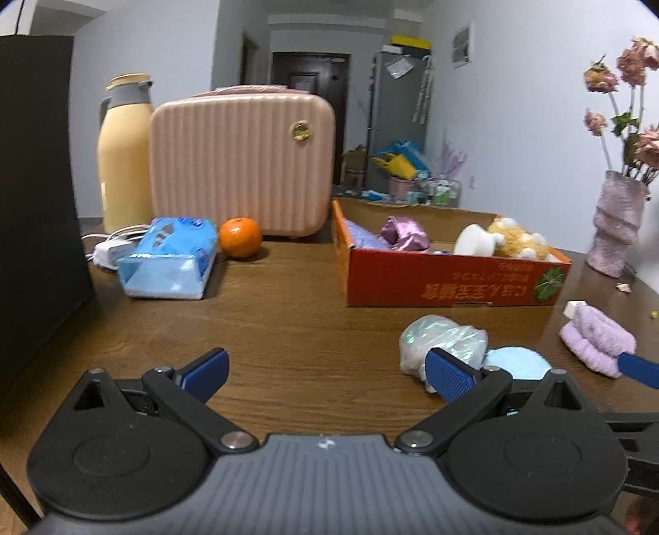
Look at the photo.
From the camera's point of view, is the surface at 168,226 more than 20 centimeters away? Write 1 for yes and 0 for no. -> 1
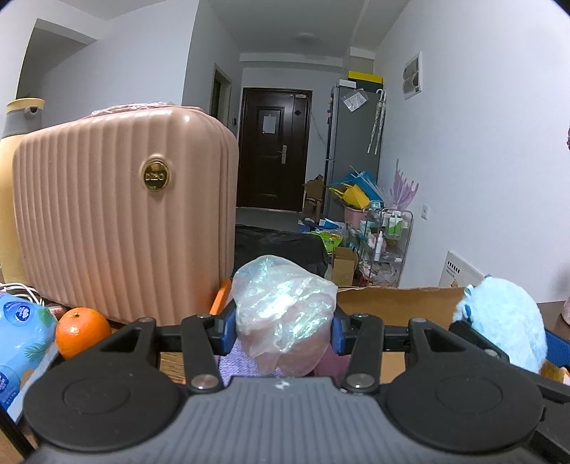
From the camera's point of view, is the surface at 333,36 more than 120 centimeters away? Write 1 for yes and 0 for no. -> 1
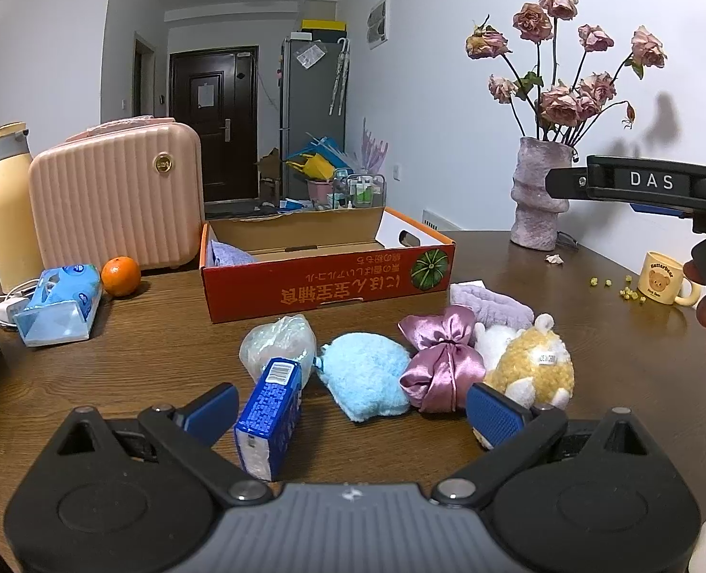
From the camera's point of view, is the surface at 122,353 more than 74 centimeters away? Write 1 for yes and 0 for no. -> 0
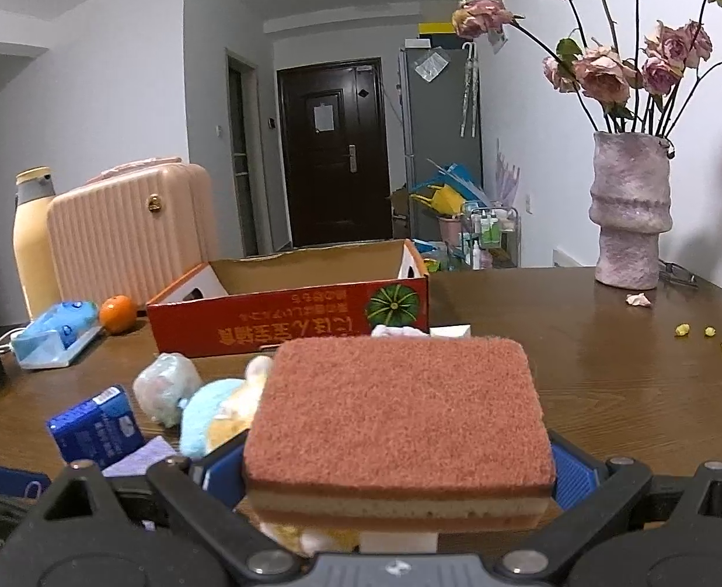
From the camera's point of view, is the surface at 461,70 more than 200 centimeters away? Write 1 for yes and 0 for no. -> 1
